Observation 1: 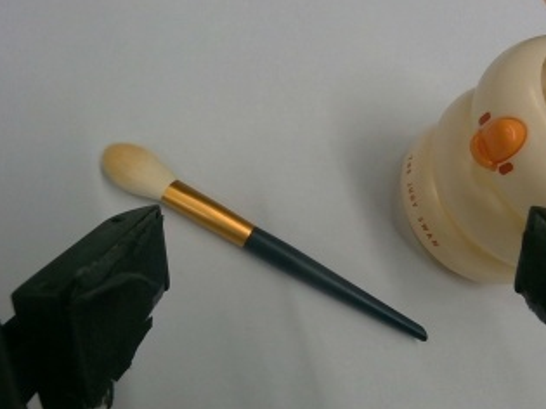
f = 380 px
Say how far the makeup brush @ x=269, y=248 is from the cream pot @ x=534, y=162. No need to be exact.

119 millimeters.

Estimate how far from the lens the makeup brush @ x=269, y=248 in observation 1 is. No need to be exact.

186 millimeters.

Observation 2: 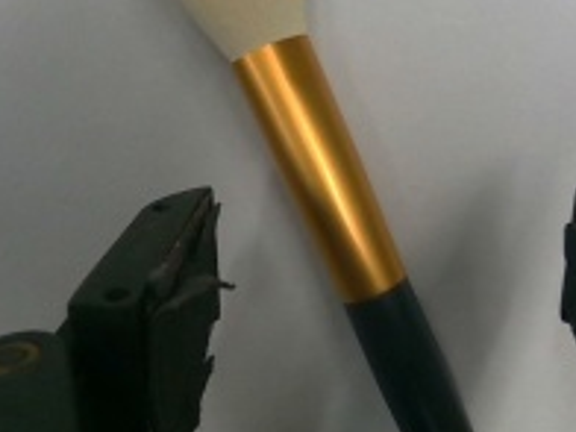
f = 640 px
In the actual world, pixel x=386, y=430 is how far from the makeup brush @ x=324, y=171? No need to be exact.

52 millimeters.

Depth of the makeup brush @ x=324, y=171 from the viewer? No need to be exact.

108 millimeters.

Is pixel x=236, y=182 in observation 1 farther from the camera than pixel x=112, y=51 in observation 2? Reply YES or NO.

YES.

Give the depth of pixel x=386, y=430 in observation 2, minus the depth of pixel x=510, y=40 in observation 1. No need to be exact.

-182 millimeters.

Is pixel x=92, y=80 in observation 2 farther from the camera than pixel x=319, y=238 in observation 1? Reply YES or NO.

NO.

